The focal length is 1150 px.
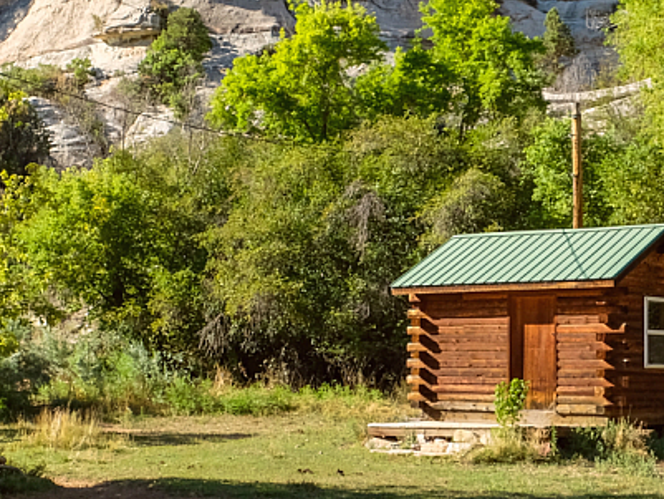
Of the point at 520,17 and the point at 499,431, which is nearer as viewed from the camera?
the point at 499,431

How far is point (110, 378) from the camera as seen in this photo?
27779 mm

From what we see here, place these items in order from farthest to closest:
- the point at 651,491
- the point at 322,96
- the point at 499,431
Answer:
the point at 322,96 > the point at 499,431 > the point at 651,491

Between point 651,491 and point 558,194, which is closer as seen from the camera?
point 651,491

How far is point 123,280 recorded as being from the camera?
108ft

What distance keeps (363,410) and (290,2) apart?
64.2 feet

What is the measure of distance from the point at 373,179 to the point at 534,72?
14.3 metres

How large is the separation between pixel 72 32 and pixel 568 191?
1279 inches

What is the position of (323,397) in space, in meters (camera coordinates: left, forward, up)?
(0.25, 28.74, -3.58)

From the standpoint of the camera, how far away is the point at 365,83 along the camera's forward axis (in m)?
39.4

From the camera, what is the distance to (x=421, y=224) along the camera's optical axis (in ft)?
98.8

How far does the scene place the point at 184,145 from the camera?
3758 cm

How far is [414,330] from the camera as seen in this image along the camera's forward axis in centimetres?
2157

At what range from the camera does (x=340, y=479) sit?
53.0 feet

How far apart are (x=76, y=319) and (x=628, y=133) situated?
16.8 metres

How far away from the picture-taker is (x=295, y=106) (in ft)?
127

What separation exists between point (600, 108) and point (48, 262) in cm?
1791

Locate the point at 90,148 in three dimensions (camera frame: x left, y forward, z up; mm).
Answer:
(10365, 48651, 4320)

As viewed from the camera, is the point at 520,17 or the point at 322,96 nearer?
the point at 322,96

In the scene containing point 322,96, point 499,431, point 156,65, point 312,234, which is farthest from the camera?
point 156,65

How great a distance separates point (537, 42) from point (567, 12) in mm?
21579

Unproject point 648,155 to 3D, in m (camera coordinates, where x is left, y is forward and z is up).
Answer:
(-7.81, 30.18, 2.41)

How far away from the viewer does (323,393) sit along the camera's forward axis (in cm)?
2911
